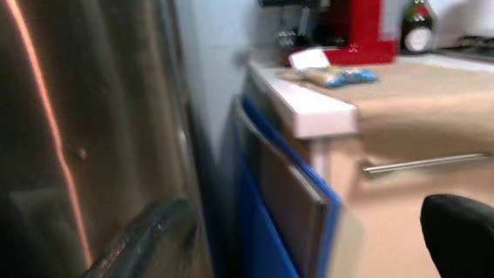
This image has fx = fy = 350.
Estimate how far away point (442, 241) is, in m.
0.090
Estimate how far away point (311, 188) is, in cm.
40.6
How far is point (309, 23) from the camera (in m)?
0.823
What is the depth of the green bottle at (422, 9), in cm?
90.2
